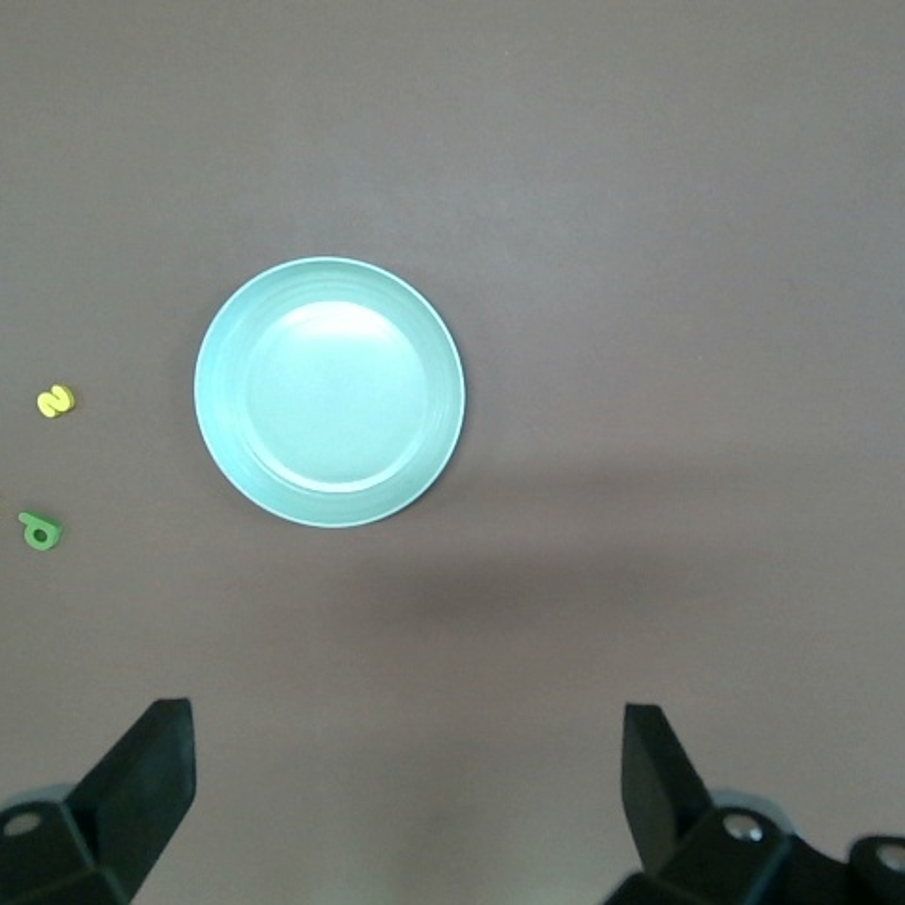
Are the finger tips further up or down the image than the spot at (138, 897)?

up

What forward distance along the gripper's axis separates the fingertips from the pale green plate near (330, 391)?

about 40.3cm

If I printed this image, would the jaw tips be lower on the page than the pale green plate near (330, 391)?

yes

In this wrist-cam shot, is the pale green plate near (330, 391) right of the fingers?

no

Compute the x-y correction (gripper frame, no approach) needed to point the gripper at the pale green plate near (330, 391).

left by 8.7cm, up by 6.3cm

